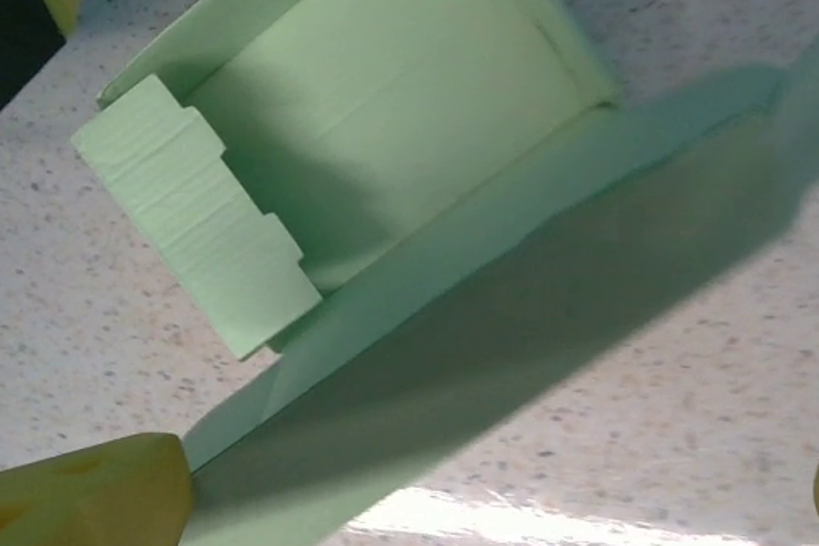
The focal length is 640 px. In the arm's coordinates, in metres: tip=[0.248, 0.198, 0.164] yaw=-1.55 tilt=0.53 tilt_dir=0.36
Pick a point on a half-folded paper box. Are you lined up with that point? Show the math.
Half-folded paper box: at (400, 110)
Going straight down, the gripper lands at: (574, 336)
Gap right in the picture ≈ -0.068 m
Gap up in the picture ≈ 0.089 m
Picture right, in the arm's axes = (cos(yaw), sin(yaw)) = (cos(-1.55), sin(-1.55)) = (0.021, -1.000)
Picture up, in the arm's axes = (-sin(yaw), cos(yaw)) = (1.000, 0.021)
Move = gap right × picture right + gap up × picture up = -0.068 × (0.021, -1.000) + 0.089 × (1.000, 0.021) = (0.088, 0.070) m
Goal = tip + move = (0.248, 0.198) + (0.088, 0.070) = (0.336, 0.268) m
Length of the move = √(0.088² + 0.070²) = 0.112 m
Lined up (within 0.02 m)? 0.112 ≥ 0.02, so no
